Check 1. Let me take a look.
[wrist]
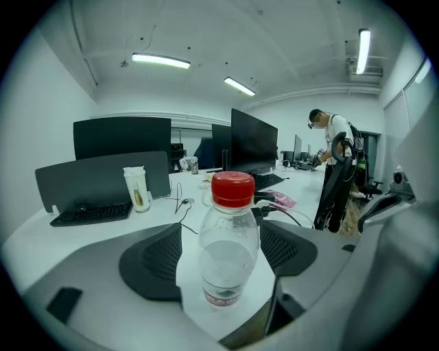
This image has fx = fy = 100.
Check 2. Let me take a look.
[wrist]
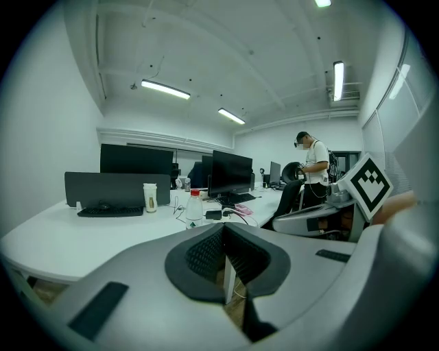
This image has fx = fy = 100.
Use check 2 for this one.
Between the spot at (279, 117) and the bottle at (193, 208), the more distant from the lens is the spot at (279, 117).
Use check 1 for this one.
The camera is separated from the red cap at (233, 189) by 7 centimeters.
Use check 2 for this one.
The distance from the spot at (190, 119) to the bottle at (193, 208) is 393 centimeters.
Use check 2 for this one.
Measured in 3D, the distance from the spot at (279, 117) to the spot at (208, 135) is 285 centimeters.
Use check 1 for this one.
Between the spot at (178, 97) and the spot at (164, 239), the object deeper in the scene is the spot at (178, 97).
